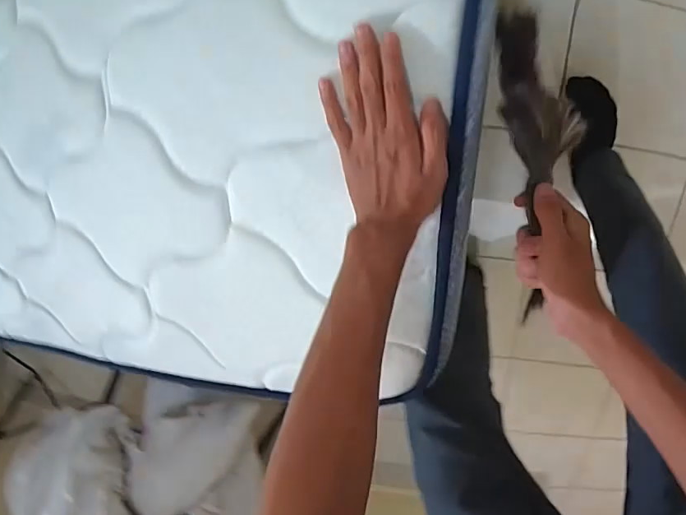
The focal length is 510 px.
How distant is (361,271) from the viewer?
1.329 feet

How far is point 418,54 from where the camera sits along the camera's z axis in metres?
0.395

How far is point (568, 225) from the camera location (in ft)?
1.345

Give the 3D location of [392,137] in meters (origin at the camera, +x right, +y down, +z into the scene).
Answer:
(0.037, -0.098, 0.408)

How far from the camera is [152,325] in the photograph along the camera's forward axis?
2.251ft

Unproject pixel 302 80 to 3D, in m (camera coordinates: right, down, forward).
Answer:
(-0.044, -0.156, 0.434)

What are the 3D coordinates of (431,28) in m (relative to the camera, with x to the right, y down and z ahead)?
(0.060, -0.189, 0.384)

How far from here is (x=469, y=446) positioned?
584 millimetres

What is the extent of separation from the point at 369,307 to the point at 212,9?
12.41 inches

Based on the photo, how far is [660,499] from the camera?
349mm

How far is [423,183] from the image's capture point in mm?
415

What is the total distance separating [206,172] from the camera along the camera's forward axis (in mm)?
526

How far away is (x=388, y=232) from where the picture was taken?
0.424 meters
